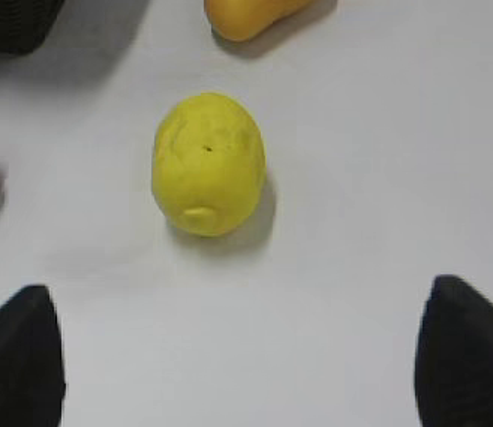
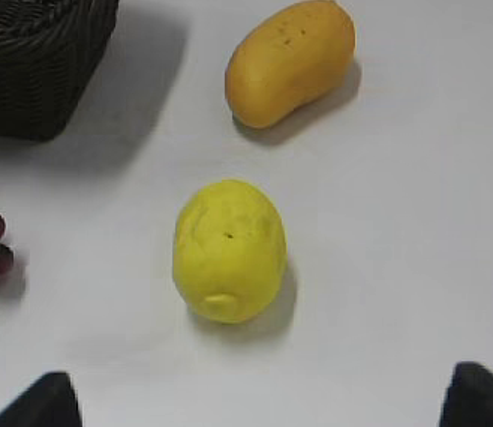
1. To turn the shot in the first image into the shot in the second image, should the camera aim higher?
Yes.
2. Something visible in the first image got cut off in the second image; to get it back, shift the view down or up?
Down.
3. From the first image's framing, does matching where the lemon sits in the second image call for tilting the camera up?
Yes.
